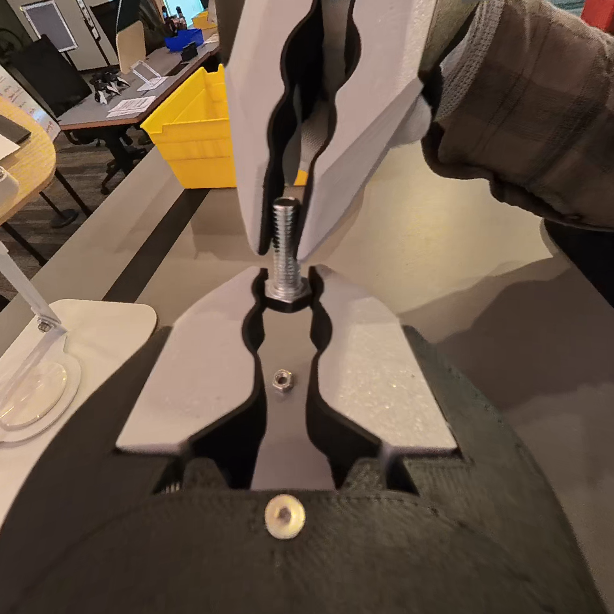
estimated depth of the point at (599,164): 21.3 centimetres
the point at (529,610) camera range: 4.4 centimetres
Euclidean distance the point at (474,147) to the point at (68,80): 334.9 centimetres
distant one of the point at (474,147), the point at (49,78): the point at (49,78)
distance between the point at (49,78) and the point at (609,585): 344.9 centimetres
